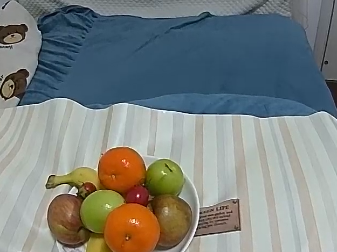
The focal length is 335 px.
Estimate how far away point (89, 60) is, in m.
1.305
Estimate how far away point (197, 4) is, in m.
1.518
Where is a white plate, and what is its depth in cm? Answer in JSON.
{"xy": [189, 197], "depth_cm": 43.7}
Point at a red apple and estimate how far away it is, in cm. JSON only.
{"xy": [66, 219], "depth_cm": 39.7}
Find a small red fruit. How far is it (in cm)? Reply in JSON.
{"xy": [137, 195], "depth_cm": 39.6}
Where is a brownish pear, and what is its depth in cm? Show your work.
Position in the image: (173, 219)
Opposite edges: (170, 195), (177, 244)
Size in pixels = √((177 − 170)² + (244 − 195)²) = 49 px
Real size ≈ 6.0 cm
Depth = focal length × real size / size in pixels = 335 × 6.0 / 49 = 41.0 cm
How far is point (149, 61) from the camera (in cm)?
127.6
